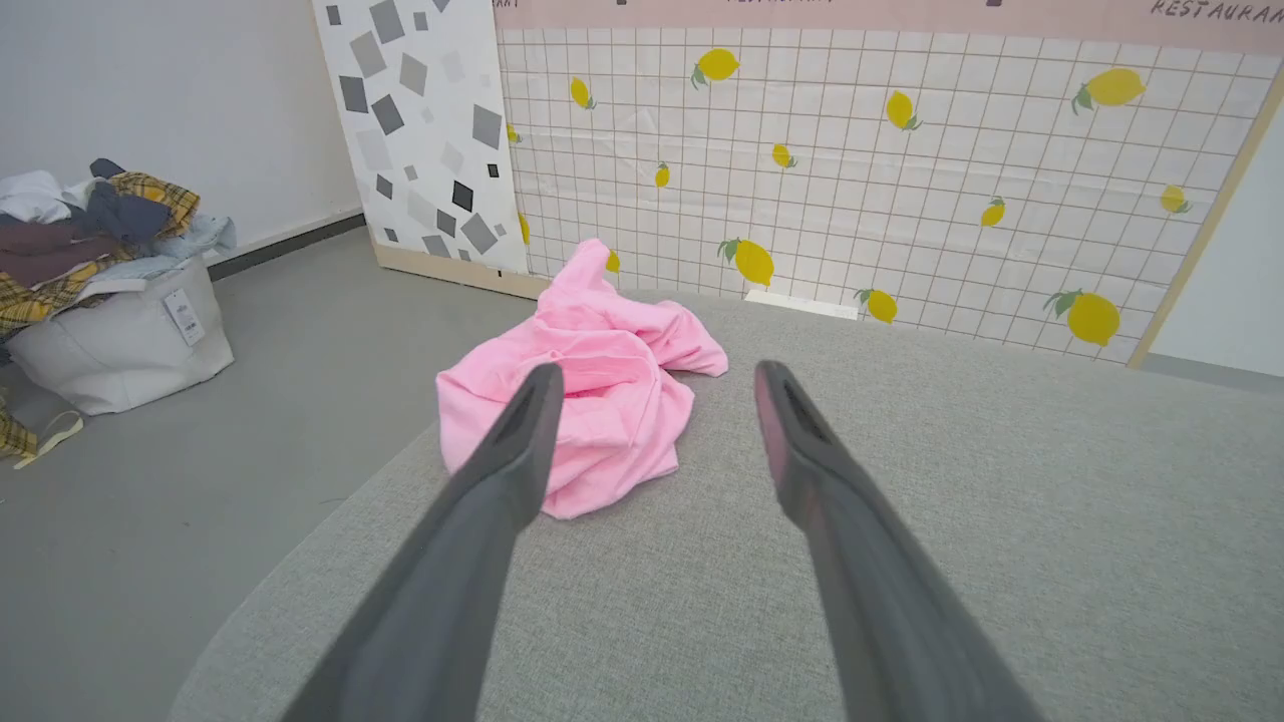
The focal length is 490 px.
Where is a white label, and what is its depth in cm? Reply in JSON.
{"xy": [185, 319], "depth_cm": 94.2}
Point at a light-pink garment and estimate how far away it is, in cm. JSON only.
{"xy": [613, 339], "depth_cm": 33.2}
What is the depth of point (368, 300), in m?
1.32
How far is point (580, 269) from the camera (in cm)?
36.2
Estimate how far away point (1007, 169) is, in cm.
75.0
